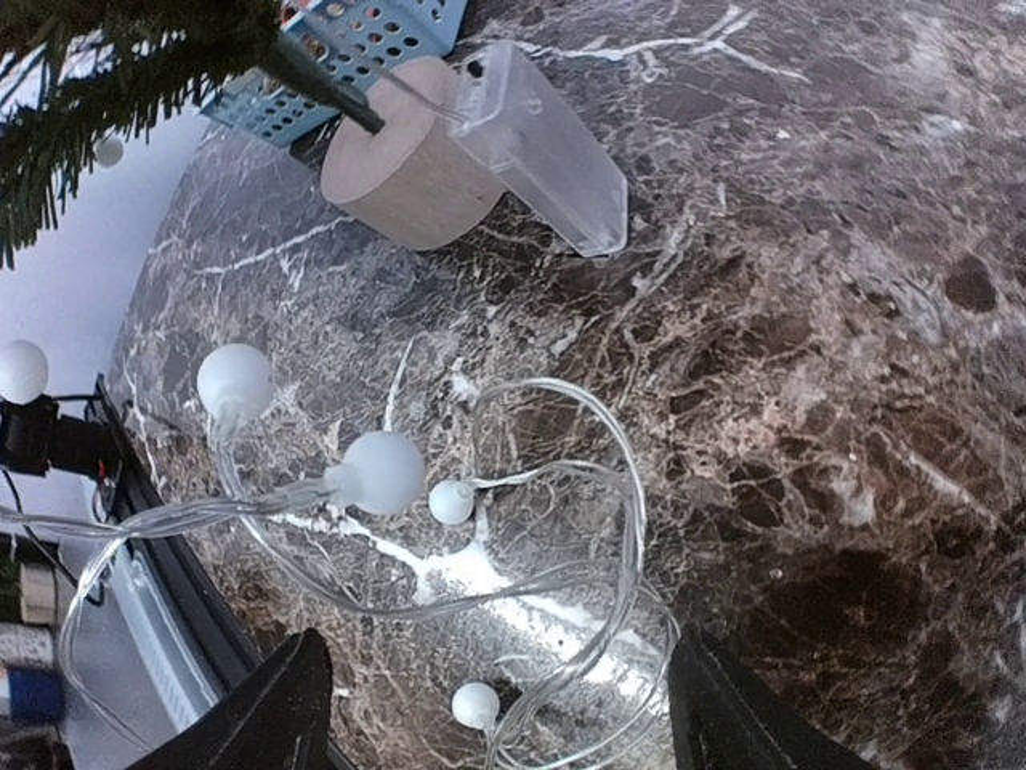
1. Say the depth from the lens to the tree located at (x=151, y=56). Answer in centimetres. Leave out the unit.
11.7
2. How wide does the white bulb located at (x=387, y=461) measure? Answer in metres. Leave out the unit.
0.012
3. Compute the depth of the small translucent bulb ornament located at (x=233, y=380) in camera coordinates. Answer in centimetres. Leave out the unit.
9.4
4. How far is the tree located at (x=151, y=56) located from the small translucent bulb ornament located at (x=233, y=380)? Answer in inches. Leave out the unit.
4.3
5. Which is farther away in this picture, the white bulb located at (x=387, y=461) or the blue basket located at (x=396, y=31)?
blue basket
